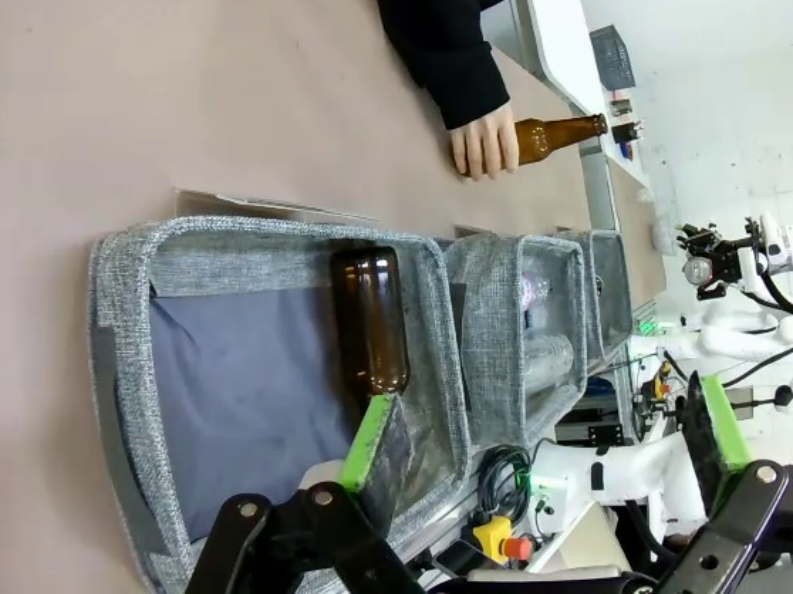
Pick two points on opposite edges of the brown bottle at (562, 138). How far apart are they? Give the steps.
Actual size ≈ 9.9 cm
Edge pixels: (518, 142), (599, 135)
Apparent size = √((599 - 518)² + (142 - 135)²) = 81 px
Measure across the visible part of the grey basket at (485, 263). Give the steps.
Actual size ≈ 20.7 cm
Edge pixels: (514, 239), (524, 444)
Apparent size = √((524 - 514)² + (444 - 239)²) = 205 px
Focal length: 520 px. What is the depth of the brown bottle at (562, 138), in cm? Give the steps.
Distance = focal length × actual size / apparent size = 520 × 9.9 / 81 = 63.6 cm
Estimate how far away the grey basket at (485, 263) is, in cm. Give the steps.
Distance = focal length × actual size / apparent size = 520 × 20.7 / 205 = 52.5 cm
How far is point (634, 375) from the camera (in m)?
1.94
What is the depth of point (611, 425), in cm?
199.8
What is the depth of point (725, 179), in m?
3.22
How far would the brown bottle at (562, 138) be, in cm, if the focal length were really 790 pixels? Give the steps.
Distance = focal length × actual size / apparent size = 790 × 9.9 / 81 = 96.6 cm
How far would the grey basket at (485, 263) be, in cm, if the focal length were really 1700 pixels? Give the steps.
Distance = focal length × actual size / apparent size = 1700 × 20.7 / 205 = 171.7 cm
